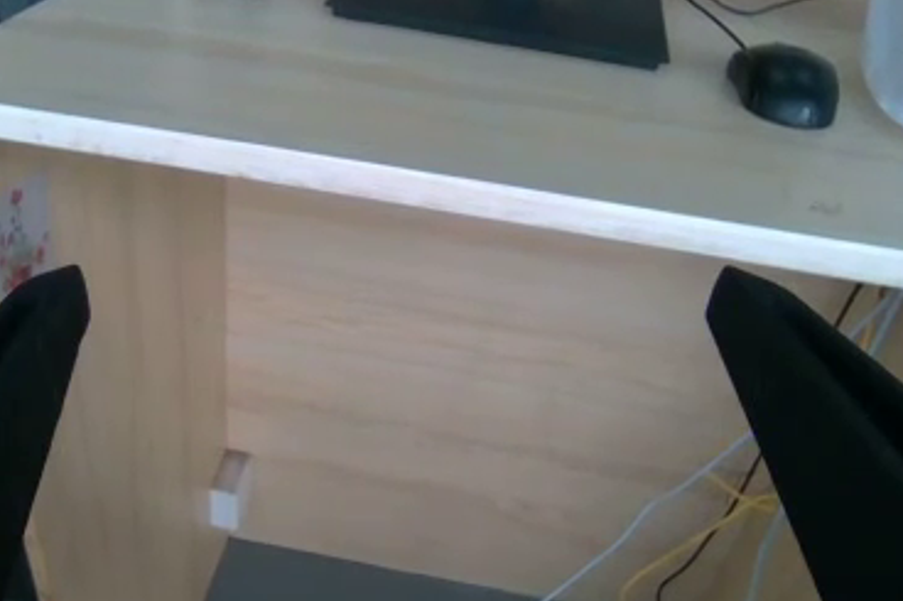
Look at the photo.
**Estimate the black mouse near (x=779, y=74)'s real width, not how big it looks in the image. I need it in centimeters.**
The black mouse near (x=779, y=74) is roughly 6.0 centimeters across.

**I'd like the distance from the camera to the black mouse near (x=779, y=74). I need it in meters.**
In camera coordinates, the black mouse near (x=779, y=74) has a depth of 0.443 meters.

